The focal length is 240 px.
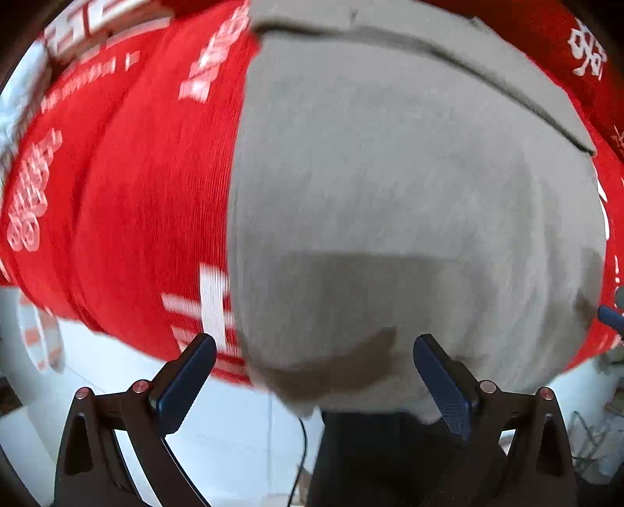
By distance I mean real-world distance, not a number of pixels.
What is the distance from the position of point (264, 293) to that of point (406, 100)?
159mm

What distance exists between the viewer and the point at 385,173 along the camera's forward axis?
131 mm

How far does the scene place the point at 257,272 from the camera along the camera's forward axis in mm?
147

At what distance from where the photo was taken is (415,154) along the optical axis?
0.13 meters

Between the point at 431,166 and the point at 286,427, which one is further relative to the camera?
the point at 286,427

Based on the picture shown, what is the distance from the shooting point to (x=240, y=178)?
138 millimetres

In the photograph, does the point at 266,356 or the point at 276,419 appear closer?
the point at 266,356

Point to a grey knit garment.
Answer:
(410, 187)

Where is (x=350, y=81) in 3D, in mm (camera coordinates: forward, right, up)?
(124, 25, 120)

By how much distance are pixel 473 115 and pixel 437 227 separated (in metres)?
0.10

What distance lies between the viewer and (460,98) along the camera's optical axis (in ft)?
0.41

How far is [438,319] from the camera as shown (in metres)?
0.14

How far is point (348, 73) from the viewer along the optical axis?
123 mm

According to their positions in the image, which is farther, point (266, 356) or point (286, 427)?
point (286, 427)

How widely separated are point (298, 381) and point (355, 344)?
5.3cm

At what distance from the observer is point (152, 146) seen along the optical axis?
0.14 meters

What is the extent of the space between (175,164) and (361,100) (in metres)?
0.14

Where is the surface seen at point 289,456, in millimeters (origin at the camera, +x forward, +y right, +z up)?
(713, -89, -745)
